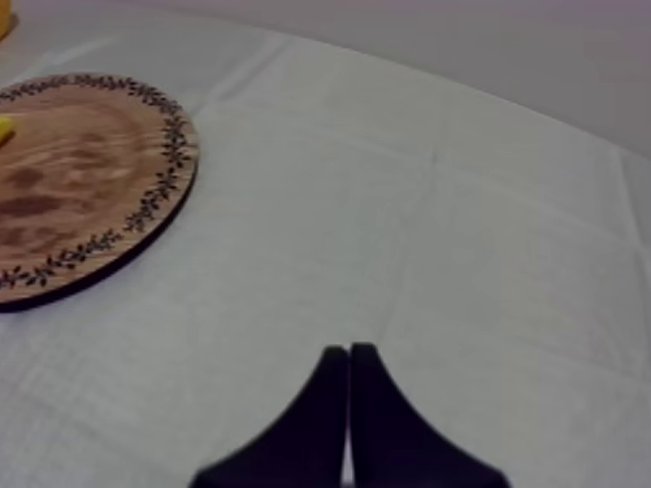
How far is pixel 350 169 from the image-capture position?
431 millimetres

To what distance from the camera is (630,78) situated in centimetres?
52.2

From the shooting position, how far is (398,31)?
578 mm

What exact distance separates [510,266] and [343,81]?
0.930 ft

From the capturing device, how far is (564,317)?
0.35 m

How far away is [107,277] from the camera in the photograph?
0.31 m

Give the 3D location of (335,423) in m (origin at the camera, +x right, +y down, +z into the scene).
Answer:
(0.001, 0.030, 0.080)

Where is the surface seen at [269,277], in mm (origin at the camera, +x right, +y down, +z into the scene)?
(-37, 22, 337)

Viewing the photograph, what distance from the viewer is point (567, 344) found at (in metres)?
0.33

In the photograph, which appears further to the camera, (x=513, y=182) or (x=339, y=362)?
(x=513, y=182)

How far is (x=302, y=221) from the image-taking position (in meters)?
0.38

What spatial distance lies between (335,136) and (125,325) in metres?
0.26

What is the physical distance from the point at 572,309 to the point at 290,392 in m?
0.23

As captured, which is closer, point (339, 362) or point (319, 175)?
point (339, 362)

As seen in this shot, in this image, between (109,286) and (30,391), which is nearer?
(30,391)

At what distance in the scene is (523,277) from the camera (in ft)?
1.23

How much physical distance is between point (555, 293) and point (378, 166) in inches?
7.38

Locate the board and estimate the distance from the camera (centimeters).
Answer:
[74, 157], 38.0 centimeters
